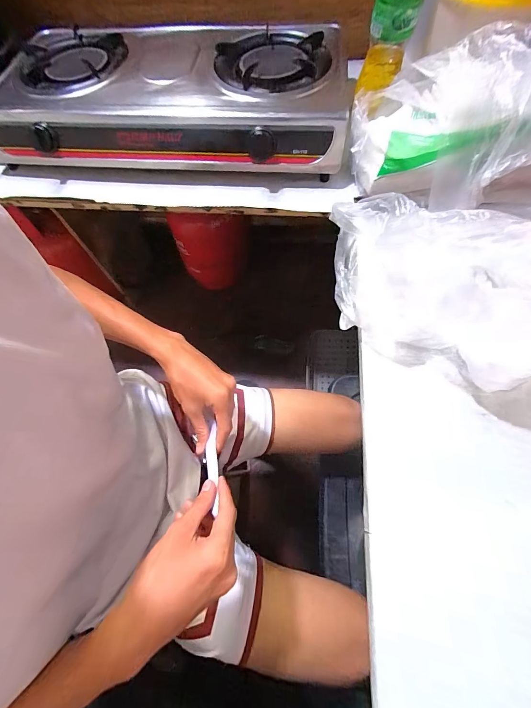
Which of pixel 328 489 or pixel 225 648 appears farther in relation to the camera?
pixel 328 489

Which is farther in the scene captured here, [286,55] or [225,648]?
[286,55]

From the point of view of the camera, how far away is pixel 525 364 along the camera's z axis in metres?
0.379

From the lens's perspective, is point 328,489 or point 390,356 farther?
point 328,489

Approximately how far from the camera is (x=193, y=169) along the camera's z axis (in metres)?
0.553

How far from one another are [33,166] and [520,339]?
0.860m

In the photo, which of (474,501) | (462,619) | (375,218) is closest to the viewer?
(462,619)

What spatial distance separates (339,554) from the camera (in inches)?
26.75

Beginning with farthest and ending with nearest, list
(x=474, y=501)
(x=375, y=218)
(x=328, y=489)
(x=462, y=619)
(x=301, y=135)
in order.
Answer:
(x=328, y=489), (x=301, y=135), (x=375, y=218), (x=474, y=501), (x=462, y=619)

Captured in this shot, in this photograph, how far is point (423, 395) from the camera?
45.6 centimetres

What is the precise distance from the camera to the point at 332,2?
664 mm

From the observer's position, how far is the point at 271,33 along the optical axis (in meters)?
0.568

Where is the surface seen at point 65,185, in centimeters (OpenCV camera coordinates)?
(-41.9, -36.0, 59.2)

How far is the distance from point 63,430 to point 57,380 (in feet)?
0.152

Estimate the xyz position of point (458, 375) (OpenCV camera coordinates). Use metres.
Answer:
(0.262, 0.021, 0.452)

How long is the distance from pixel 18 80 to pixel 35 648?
882 mm

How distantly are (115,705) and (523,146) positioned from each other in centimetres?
111.4

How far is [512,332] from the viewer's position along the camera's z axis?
38.1 centimetres

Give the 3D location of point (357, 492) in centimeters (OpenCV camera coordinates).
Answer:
(18.8, 27.4, 70.5)

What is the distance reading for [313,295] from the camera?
114.9 centimetres

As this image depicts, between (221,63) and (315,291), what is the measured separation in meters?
0.727

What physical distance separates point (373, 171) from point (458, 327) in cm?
30.7

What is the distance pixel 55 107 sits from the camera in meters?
0.511
